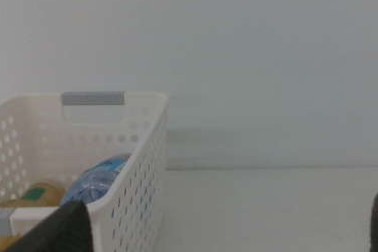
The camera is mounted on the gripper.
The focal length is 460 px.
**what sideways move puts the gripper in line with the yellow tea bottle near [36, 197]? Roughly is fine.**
198 mm left

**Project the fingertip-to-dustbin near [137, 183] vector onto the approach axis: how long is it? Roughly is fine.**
Approx. 226 mm

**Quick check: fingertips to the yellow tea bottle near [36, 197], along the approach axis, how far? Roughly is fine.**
Approx. 328 mm

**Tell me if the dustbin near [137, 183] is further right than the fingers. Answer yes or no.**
No

